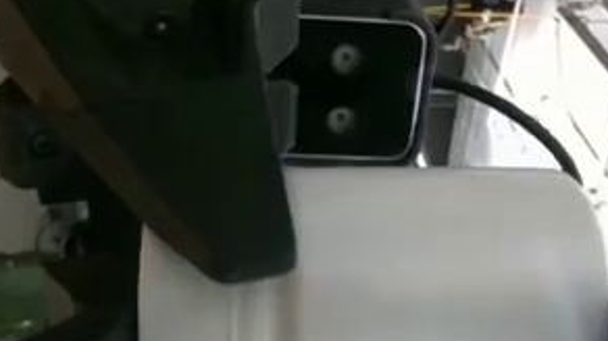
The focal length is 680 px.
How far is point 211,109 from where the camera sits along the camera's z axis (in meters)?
0.115

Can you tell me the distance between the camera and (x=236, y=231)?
0.096 metres

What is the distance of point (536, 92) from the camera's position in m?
4.266

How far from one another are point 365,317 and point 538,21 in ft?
14.672

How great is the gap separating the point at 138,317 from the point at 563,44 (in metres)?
4.266

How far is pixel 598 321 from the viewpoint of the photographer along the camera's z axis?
95 millimetres

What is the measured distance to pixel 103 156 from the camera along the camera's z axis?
11.3 cm

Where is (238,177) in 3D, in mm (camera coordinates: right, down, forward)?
(-10, 1, 102)

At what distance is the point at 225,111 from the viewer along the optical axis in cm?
11.4

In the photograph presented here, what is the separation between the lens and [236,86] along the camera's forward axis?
11.8 cm

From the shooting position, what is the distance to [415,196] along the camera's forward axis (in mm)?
101

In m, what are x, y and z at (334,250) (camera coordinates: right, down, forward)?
(0.005, 0.012, 0.101)

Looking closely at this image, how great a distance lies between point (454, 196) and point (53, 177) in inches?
4.37

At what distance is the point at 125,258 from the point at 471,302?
0.090 meters

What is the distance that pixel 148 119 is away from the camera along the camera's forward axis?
11.4cm

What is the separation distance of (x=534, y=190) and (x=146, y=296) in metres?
0.062

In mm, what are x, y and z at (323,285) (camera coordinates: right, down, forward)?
(3, 17, 101)
